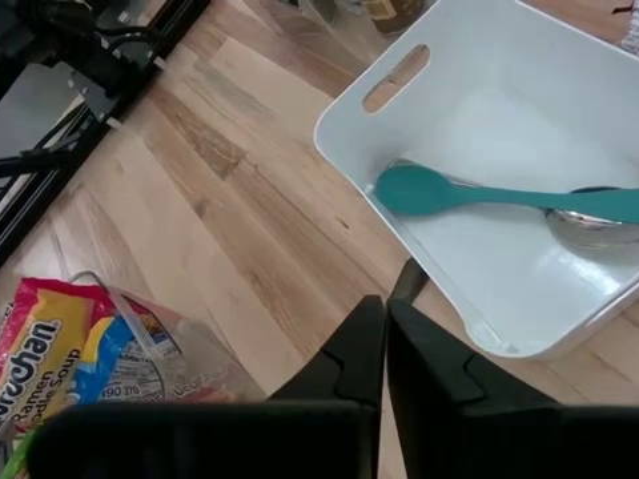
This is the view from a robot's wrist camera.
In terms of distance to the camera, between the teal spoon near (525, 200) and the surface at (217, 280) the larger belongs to the surface at (217, 280).
